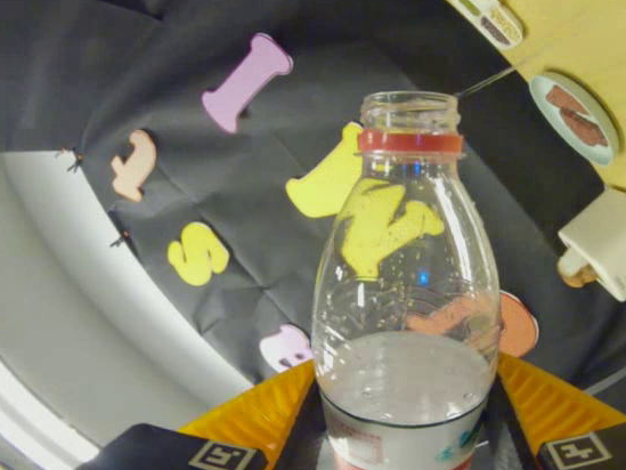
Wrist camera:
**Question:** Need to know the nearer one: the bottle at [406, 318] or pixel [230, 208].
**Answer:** The bottle at [406, 318], it seems.

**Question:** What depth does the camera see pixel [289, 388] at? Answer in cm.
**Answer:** I'd estimate 11.3 centimeters.

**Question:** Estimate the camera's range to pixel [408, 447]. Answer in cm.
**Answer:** Approximately 9.1 centimeters.

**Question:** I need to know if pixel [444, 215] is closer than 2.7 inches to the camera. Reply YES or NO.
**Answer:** NO.

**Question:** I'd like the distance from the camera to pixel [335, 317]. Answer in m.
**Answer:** 0.097 meters or so.

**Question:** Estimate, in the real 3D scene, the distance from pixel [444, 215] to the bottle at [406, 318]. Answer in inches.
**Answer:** They're about 1.2 inches apart.

